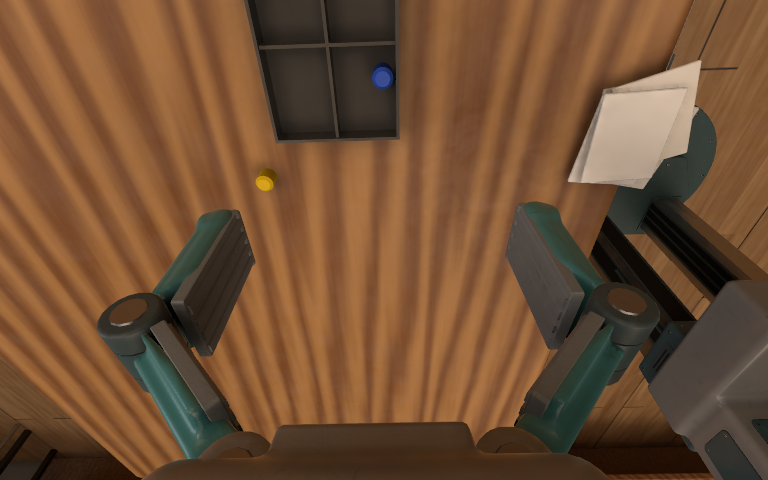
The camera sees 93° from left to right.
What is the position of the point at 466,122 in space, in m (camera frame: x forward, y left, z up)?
(0.398, -0.089, 0.127)

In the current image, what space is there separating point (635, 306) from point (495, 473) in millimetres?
61

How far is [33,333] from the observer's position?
2.023ft

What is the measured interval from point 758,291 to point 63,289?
0.986m

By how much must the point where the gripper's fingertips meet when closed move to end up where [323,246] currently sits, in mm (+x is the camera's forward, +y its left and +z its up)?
(367, 81, -12)

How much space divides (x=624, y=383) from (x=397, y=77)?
2.482 metres

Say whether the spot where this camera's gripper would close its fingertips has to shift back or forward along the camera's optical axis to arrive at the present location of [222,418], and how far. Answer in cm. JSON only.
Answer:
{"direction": "back", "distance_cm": 6.0}

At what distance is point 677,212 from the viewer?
1006mm

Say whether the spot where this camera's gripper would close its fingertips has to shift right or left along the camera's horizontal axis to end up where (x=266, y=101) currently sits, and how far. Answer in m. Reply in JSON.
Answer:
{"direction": "left", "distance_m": 0.113}

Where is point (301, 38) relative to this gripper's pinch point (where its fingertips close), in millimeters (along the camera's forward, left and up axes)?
(209, 75, 186)

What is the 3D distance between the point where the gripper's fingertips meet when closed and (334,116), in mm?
271

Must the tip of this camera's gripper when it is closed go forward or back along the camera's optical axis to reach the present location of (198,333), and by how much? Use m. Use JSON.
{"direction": "back", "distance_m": 0.034}

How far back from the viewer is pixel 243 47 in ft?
1.157

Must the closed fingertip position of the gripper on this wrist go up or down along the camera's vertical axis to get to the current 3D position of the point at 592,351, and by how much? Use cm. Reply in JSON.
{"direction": "down", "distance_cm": 2.7}

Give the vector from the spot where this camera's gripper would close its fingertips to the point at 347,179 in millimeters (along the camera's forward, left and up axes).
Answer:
(304, 42, 69)

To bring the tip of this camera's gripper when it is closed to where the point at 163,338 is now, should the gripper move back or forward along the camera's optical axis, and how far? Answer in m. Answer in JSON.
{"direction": "back", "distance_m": 0.051}

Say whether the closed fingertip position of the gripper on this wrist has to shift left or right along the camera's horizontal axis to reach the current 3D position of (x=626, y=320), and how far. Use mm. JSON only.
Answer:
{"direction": "right", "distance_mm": 58}

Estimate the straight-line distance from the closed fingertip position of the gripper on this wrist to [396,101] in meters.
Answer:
0.261

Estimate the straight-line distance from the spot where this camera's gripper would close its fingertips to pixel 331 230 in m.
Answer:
0.357

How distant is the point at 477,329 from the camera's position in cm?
61.5
